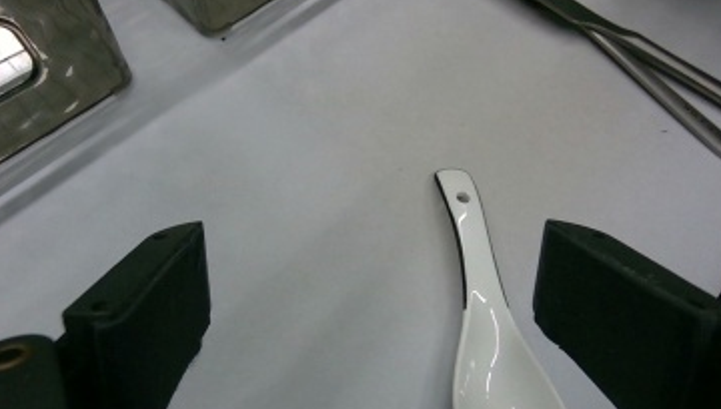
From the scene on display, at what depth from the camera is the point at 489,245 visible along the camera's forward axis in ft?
0.61

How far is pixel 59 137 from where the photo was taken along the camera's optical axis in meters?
0.19

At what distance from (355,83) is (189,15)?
0.304 feet

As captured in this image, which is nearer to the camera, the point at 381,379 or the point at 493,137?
the point at 381,379

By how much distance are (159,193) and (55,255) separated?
0.05 metres

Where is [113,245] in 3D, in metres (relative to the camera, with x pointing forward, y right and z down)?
(0.174, -0.103, 0.017)

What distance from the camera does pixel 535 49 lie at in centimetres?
25.3

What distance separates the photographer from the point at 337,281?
181mm

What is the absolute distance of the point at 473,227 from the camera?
0.613ft

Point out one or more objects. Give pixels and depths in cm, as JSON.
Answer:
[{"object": "white ceramic spoon", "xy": [489, 343], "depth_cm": 17.2}]

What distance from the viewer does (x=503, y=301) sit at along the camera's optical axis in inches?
7.01

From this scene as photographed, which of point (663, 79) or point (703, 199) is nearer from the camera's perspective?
point (703, 199)

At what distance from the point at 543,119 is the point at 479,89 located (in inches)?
1.44

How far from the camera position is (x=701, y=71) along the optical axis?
262mm

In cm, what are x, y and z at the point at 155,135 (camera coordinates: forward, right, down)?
(19.8, -9.6, -3.2)

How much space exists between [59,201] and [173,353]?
14.3 cm

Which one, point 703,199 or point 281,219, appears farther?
point 703,199

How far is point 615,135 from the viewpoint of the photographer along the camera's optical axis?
23.5 cm
